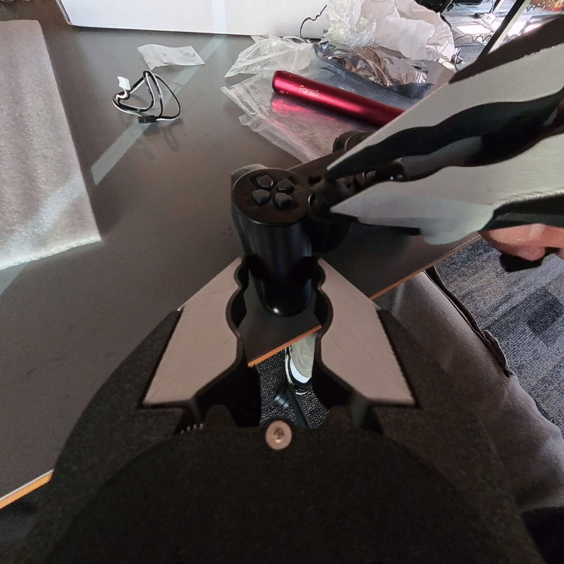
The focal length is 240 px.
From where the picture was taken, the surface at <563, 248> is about five inches away.
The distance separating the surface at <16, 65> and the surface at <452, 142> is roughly fifteen inches.
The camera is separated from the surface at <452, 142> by five inches.
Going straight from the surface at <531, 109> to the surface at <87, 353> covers nine inches.
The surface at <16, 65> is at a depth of nine inches.
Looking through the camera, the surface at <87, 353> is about five inches away.
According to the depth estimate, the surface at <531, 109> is four inches from the camera.
